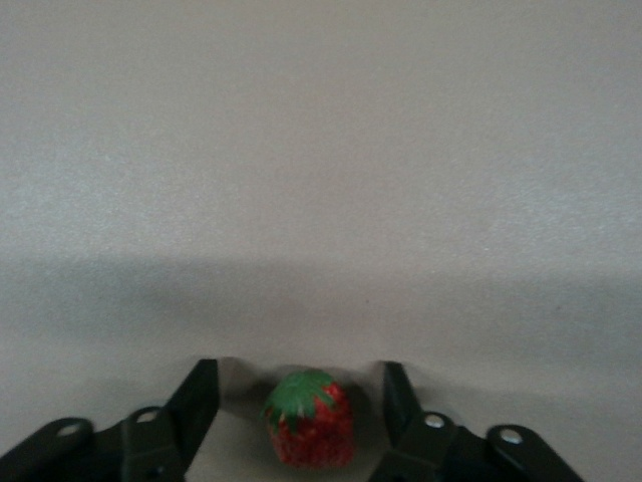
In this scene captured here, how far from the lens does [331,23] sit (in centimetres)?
15.6

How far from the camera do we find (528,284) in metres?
0.15

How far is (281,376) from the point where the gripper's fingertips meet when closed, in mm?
18

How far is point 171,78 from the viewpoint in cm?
16.0

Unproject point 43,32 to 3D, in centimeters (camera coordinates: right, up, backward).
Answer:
(-12.0, 9.1, -16.5)

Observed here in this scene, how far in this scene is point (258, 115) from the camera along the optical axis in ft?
0.52

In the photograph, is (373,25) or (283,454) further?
(373,25)

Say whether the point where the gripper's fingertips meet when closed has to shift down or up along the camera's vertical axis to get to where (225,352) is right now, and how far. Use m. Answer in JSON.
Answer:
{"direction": "up", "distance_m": 0.020}

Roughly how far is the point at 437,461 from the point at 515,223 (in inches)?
3.73

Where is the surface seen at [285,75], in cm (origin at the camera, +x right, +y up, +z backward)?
(-1.6, 6.8, -15.7)

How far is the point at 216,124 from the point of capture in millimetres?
158

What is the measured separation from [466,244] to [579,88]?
7.4cm

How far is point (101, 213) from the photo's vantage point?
16.0 centimetres

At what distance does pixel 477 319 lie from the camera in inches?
5.79

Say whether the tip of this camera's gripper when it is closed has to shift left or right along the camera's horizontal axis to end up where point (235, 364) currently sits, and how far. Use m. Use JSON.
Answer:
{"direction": "left", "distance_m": 0.025}

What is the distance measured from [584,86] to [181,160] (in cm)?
16.1

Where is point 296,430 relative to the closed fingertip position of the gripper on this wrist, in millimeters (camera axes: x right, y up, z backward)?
(1, 1, 36)

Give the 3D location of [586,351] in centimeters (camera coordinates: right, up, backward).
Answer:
(9.8, -4.0, -14.4)

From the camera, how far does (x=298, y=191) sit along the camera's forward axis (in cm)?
15.4

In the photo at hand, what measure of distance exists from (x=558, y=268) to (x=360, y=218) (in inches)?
3.02

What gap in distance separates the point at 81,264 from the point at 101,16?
105 millimetres

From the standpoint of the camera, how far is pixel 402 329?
0.15 metres

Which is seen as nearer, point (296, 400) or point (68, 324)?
point (296, 400)

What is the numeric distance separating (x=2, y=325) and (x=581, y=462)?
23.5 cm
